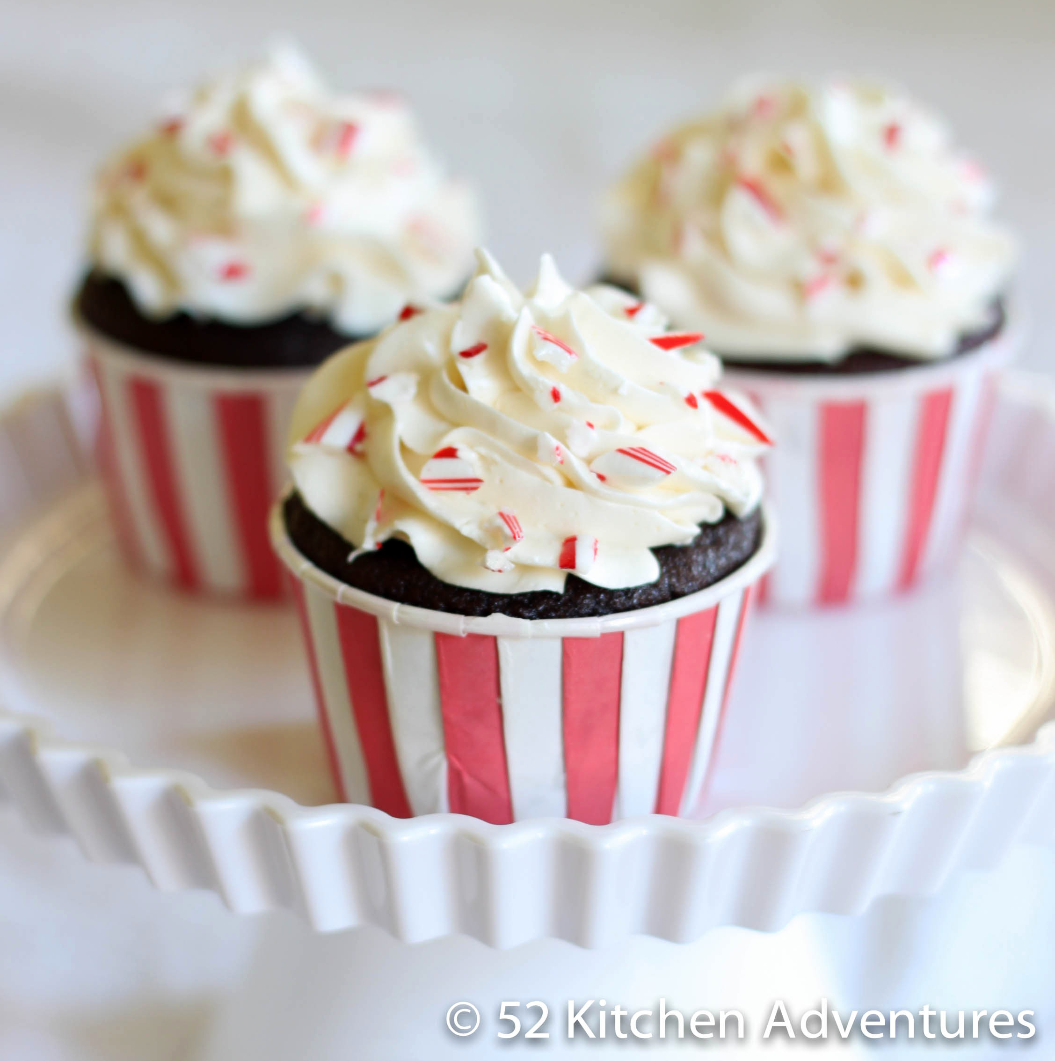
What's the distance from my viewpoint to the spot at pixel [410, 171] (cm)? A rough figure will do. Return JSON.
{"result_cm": 34}
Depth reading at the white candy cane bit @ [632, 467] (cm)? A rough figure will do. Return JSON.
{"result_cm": 25}
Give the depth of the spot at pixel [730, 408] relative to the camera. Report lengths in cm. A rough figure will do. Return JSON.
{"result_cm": 26}
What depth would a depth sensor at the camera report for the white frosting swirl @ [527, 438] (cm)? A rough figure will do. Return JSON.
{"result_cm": 25}
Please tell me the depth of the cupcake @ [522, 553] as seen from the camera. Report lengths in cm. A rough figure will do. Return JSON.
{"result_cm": 25}
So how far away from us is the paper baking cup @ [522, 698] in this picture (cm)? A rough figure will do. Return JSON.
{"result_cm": 25}
